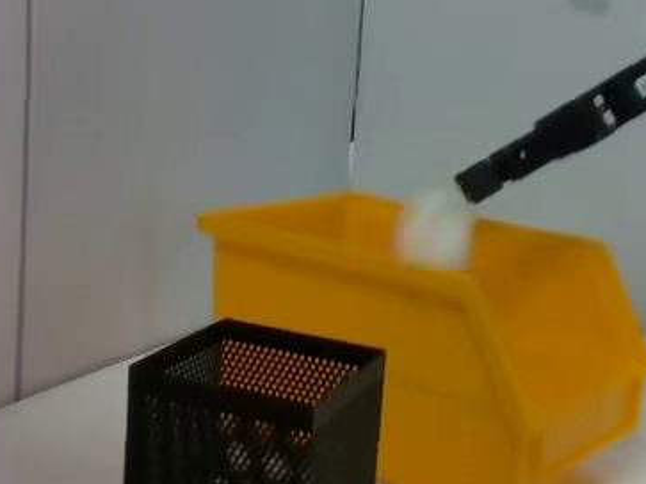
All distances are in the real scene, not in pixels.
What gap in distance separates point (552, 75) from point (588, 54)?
3.3 centimetres

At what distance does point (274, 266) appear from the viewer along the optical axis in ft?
1.884

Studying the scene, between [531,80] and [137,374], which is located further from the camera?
[531,80]

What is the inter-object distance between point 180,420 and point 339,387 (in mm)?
56

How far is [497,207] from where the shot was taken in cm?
92.6

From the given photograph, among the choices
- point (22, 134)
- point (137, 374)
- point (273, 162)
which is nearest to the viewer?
point (137, 374)

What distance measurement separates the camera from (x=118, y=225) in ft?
2.261

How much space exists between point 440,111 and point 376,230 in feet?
0.891

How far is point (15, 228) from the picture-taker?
2.000 ft

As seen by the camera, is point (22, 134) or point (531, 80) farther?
point (531, 80)

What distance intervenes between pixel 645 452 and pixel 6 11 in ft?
1.415

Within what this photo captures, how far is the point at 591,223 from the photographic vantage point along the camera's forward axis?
35.18 inches

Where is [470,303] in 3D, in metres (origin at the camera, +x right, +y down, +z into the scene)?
(0.067, 0.028, 0.496)

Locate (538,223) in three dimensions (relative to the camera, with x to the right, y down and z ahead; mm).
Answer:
(181, -16, 912)

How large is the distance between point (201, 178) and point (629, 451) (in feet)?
1.103

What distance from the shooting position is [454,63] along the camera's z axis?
920 millimetres

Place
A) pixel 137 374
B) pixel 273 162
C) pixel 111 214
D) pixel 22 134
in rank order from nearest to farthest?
pixel 137 374
pixel 22 134
pixel 111 214
pixel 273 162

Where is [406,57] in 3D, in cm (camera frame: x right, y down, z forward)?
(7.3, -16.1, 93.7)

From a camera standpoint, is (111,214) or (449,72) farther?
(449,72)

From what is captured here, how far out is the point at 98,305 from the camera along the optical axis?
68.8 cm

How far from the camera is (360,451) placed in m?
0.404

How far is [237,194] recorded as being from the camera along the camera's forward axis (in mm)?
810

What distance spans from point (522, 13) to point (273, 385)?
0.541 m
